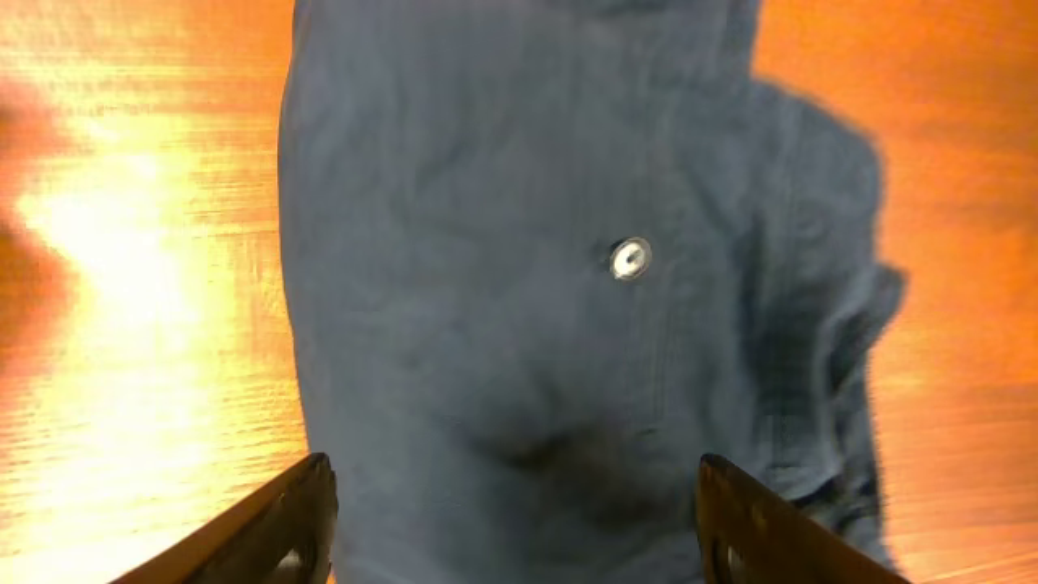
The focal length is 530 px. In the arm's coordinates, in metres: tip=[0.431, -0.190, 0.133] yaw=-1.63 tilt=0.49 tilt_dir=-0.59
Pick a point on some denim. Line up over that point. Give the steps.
Denim: pixel (516, 132)
Spot straight below the gripper: (432, 356)
Gap right in the image ~ 0.038 m
Gap up in the image ~ 0.101 m
Image right, in the arm's axes = (cos(yaw), sin(yaw)) = (cos(-1.63), sin(-1.63)) = (-0.059, -0.998)
Image up, in the arm's axes = (-sin(yaw), cos(yaw)) = (0.998, -0.059)
Move = gap right * image right + gap up * image up = 0.038 * (-0.059, -0.998) + 0.101 * (0.998, -0.059) = (0.099, -0.044) m
Target = tip + move = (0.431, -0.190) + (0.099, -0.044) = (0.530, -0.234) m
Length of the move = sqrt(0.099**2 + (-0.044)**2) = 0.108 m
Already lined up (within 0.02 m)? 0.108 >= 0.02, so no
